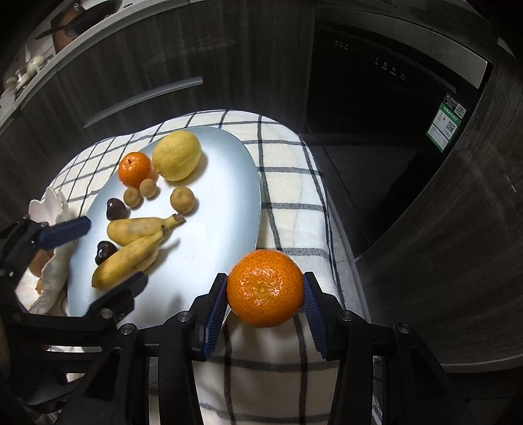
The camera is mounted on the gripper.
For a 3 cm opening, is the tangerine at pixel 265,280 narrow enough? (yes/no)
no
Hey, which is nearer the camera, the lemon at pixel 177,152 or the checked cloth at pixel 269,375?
the checked cloth
